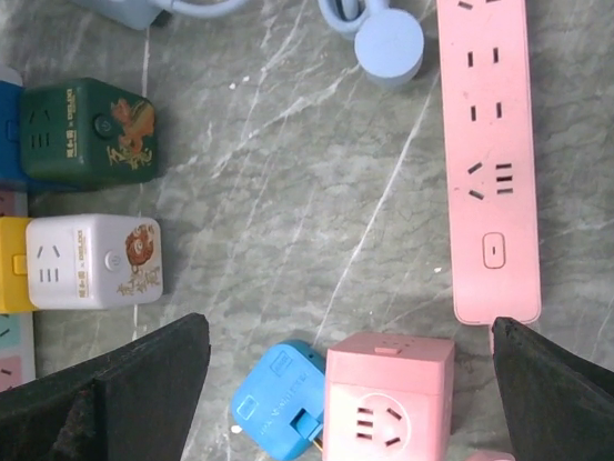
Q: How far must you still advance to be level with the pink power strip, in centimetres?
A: 11.5 centimetres
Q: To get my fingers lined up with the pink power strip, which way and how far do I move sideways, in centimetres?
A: Right by 6.7 centimetres
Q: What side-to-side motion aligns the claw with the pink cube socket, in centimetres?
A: Right by 1.6 centimetres
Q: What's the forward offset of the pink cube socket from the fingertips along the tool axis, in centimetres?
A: 1.5 centimetres
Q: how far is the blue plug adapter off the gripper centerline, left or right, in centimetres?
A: Left by 5.0 centimetres
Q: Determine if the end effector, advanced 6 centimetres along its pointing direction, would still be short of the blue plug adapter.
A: Nope
